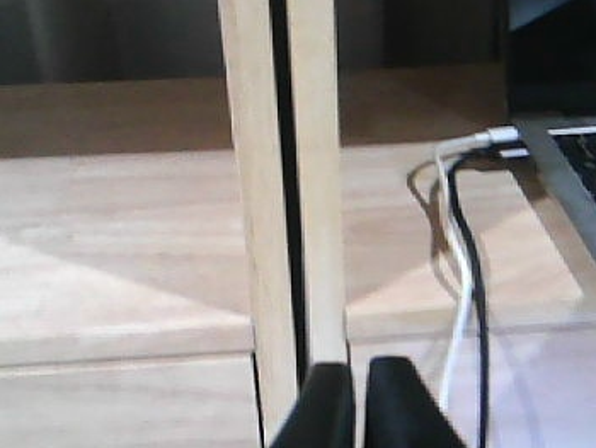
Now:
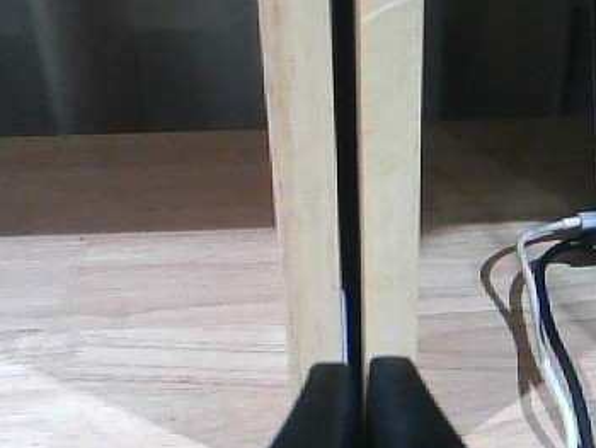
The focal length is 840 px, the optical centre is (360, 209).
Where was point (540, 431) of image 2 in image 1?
[444, 281]
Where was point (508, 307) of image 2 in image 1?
[427, 201]
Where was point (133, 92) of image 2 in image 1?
[111, 52]
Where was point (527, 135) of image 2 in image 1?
[455, 78]
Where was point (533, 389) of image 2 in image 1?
[441, 254]
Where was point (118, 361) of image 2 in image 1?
[107, 243]
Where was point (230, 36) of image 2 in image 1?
[197, 1]
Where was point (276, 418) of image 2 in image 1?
[236, 277]
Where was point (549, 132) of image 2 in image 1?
[474, 75]
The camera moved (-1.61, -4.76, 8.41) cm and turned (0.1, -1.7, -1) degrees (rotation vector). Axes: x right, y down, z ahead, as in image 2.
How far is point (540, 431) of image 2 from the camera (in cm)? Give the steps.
In image 1: (444, 281)
Lens distortion: small
With the camera's turn undone = (444, 281) rotated by (-0.1, 1.7, 1) degrees = (468, 284)
Shift in y = 284 - 431 = -147 px
Pixels from centre = 284 - 209 = 75 px
Depth = (focal length * move down - pixels from centre * move ahead) / shift = (840 * (-4.76) - 75 * 8.41) / (-147) = (-3998.4 - 630.75) / (-147) = -4629.15 / (-147) = 31.5 cm
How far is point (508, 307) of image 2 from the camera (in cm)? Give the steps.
In image 1: (427, 201)
Lens distortion: small
With the camera's turn undone = (427, 201) rotated by (-0.1, 1.7, 1) degrees = (452, 204)
Shift in y = 204 - 307 = -103 px
Pixels from centre = 204 - 209 = -5 px
Depth = (focal length * move down - pixels from centre * move ahead) / shift = (840 * (-4.76) - (-5) * 8.41) / (-103) = (-3998.4 - (-42.05)) / (-103) = -3956.35 / (-103) = 38.4 cm
